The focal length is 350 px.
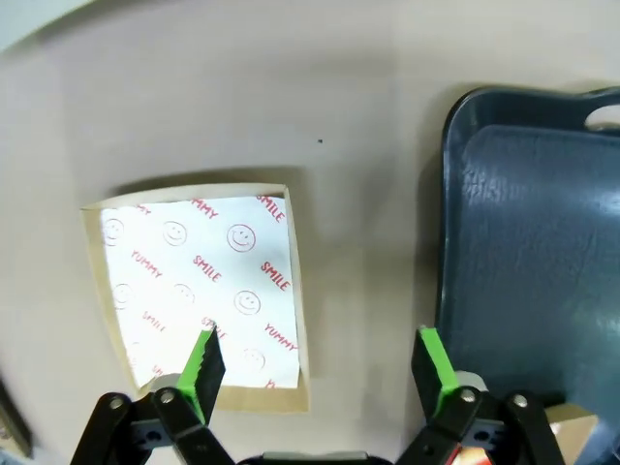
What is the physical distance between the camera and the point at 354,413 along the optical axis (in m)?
0.244

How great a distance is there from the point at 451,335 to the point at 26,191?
1.108 feet

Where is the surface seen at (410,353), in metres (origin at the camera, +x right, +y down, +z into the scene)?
(0.067, 0.076, 0.223)

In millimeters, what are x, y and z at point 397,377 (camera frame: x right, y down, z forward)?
(61, 96, 230)

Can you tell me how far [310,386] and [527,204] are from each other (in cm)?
18.9

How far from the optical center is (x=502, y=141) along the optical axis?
0.569ft

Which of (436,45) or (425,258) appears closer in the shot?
(436,45)

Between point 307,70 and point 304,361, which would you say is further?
point 304,361

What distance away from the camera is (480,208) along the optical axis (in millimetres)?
185

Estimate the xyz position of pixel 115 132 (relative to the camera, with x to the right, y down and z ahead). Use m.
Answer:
(-0.128, -0.071, 0.198)

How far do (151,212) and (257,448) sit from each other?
0.214 m

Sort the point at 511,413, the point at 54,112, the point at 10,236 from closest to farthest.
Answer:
the point at 511,413 → the point at 54,112 → the point at 10,236

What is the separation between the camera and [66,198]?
0.215 meters

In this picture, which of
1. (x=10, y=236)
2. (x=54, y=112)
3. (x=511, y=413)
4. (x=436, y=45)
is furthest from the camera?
(x=10, y=236)

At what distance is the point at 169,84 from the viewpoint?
0.186 metres

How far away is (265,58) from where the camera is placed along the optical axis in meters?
0.178

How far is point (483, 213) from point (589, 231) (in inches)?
3.35

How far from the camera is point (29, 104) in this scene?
0.196 metres

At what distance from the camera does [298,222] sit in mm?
204

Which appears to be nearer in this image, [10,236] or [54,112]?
[54,112]

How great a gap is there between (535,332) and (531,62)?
17.7 cm

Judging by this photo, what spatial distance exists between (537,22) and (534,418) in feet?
0.702

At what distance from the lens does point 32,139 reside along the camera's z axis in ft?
0.668
